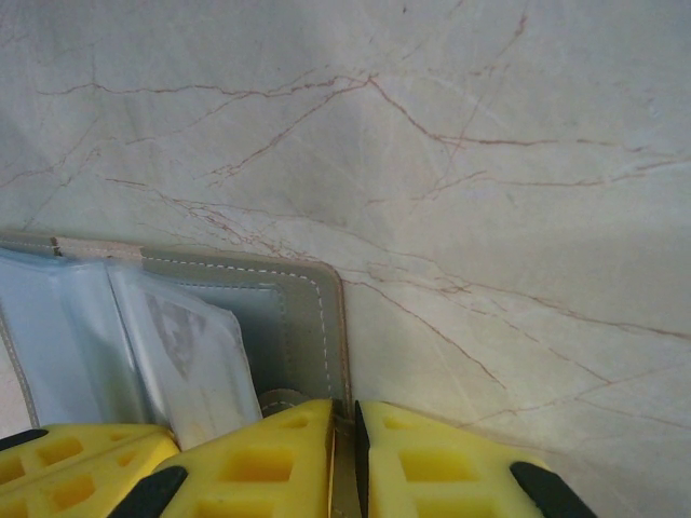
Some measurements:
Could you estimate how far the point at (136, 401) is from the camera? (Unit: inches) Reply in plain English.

Looks like 5.2 inches.

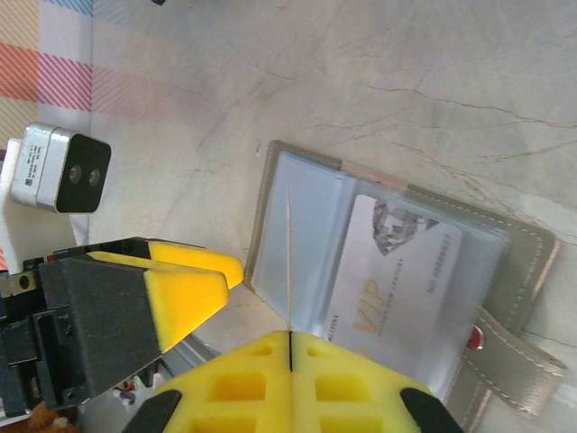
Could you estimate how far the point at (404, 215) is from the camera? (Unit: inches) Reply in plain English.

Looks like 5.9 inches.

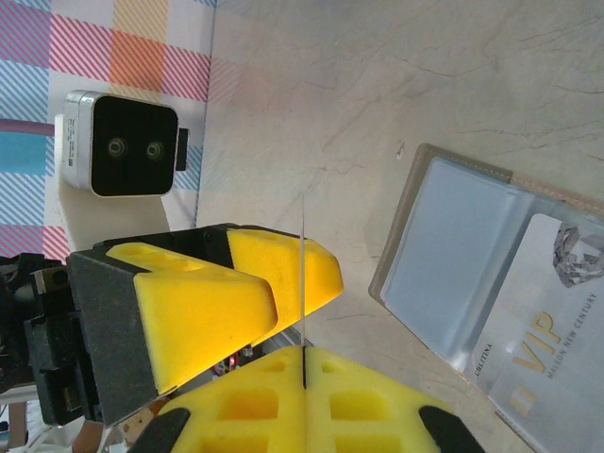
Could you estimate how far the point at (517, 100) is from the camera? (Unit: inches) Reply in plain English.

Looks like 6.8 inches.

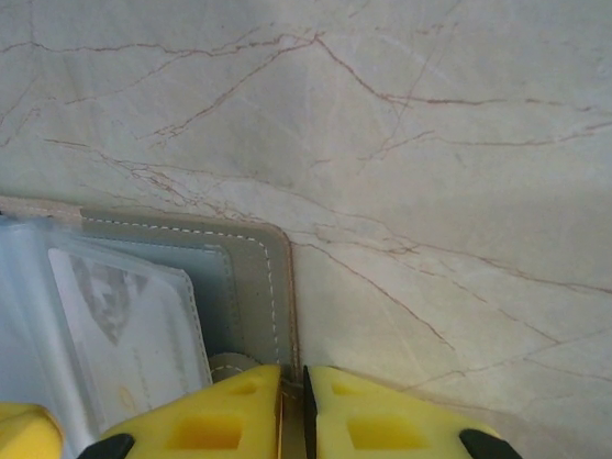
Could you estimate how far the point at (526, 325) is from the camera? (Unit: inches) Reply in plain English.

Looks like 2.8 inches.

